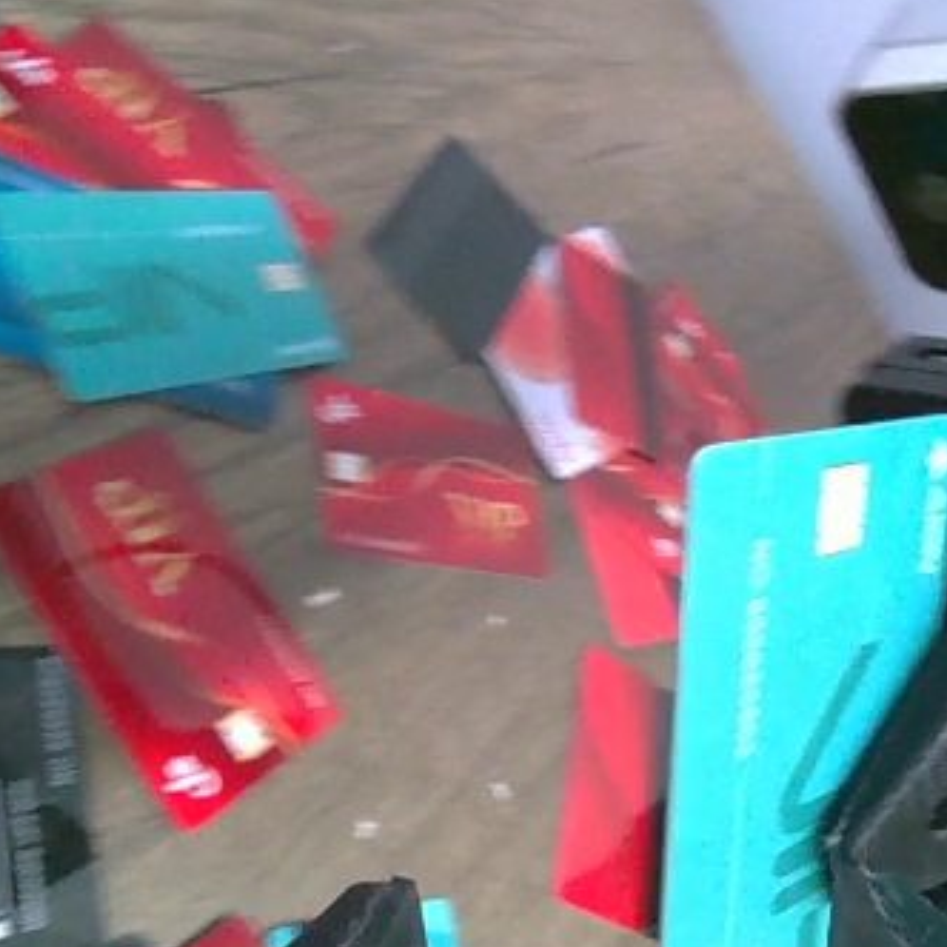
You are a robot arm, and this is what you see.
Q: Suppose the image is mirrored top-to-bottom; is the red credit card at pixel (112, 540) then positioned higher in it than the teal VIP card at pixel (149, 292)? Answer in JSON.
A: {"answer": "yes"}
Q: Tap the teal VIP card at pixel (149, 292) on its right side, camera view. Does the teal VIP card at pixel (149, 292) end up closer or farther, relative to the blue card at pixel (817, 529)? Answer in JSON.
A: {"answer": "farther"}
Q: If the image were flipped vertically, which would be further left, the teal VIP card at pixel (149, 292) or the blue card at pixel (817, 529)? Answer in JSON.
A: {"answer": "the teal VIP card"}
Q: Suppose the blue card at pixel (817, 529) were placed in the teal VIP card at pixel (149, 292)'s spot. Would it appear smaller in the camera image than it does now? Answer in JSON.
A: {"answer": "yes"}
